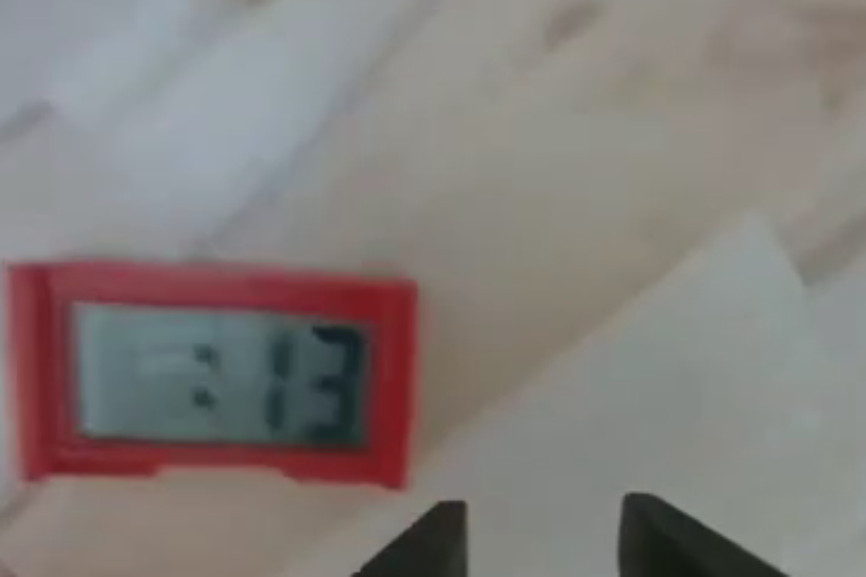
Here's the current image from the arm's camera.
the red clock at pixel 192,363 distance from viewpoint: 5.0 inches
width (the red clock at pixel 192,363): 1.3 inches
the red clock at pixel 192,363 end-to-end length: 2.7 inches
